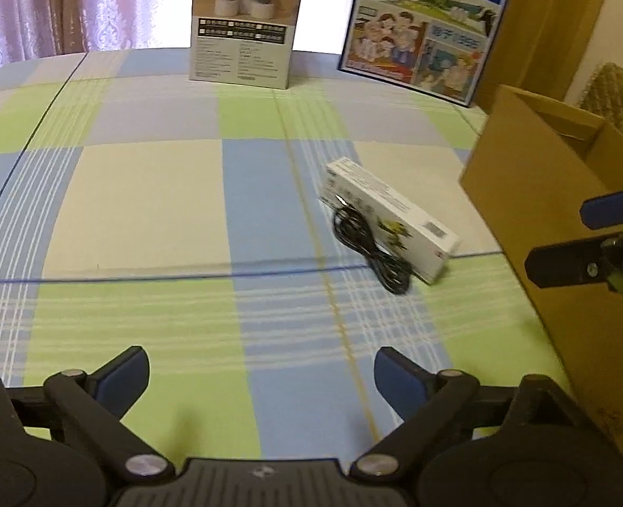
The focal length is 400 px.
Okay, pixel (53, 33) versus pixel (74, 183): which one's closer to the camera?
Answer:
pixel (74, 183)
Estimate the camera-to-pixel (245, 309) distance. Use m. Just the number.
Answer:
0.260
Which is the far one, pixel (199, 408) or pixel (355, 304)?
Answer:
pixel (355, 304)
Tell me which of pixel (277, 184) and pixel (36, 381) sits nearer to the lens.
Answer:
pixel (36, 381)
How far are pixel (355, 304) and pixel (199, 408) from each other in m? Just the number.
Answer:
0.130
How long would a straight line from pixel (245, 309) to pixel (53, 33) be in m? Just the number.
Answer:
1.322
